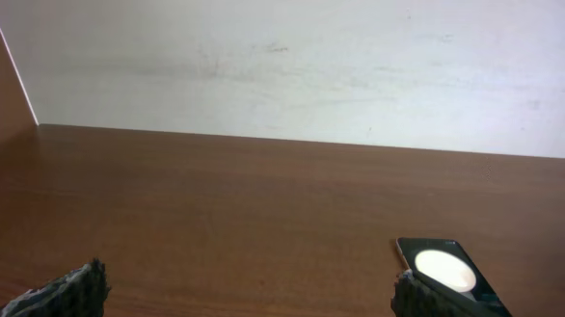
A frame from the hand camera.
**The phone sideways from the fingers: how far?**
right 0.195 m

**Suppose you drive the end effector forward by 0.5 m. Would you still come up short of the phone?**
no

